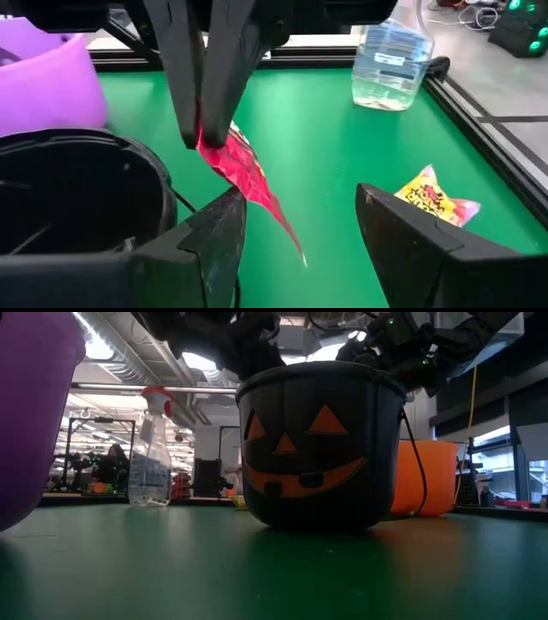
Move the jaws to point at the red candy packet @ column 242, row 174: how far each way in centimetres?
left by 2.2 centimeters, up by 1.1 centimeters
